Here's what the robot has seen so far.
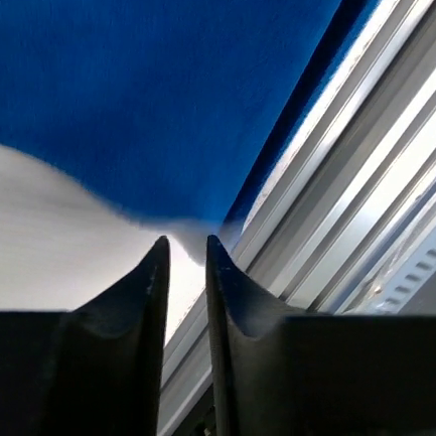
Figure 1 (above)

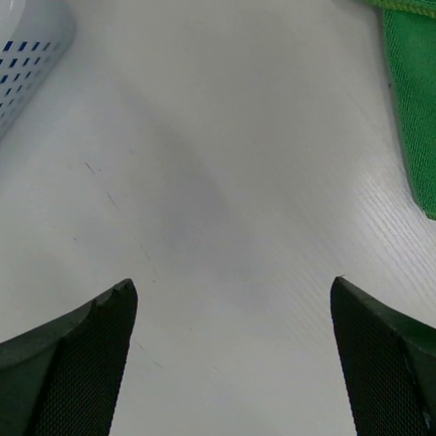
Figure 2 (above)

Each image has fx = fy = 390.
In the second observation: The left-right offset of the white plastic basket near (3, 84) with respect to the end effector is 12.2 cm left.
